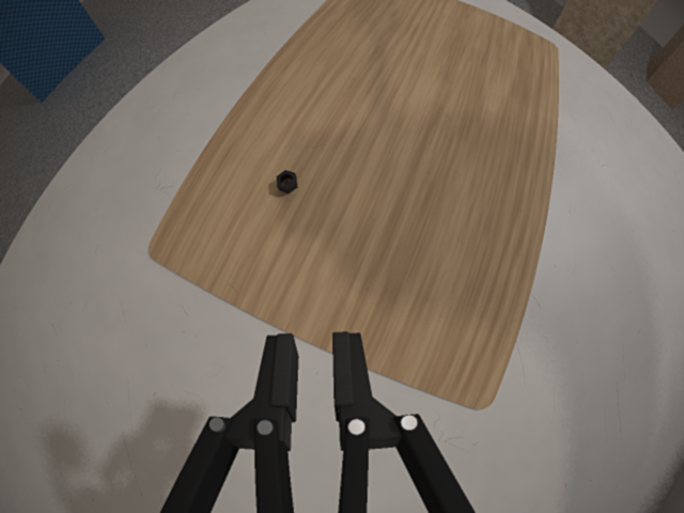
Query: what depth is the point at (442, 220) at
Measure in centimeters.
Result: 24.8
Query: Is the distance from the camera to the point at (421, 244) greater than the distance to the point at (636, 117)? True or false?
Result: False
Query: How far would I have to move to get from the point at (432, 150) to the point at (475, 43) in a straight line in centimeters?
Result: 18.8
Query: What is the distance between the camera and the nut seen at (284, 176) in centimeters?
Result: 25.5
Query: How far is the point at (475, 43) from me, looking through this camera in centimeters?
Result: 30.4
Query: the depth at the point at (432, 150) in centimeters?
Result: 26.5
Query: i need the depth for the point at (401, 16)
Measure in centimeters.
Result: 31.6
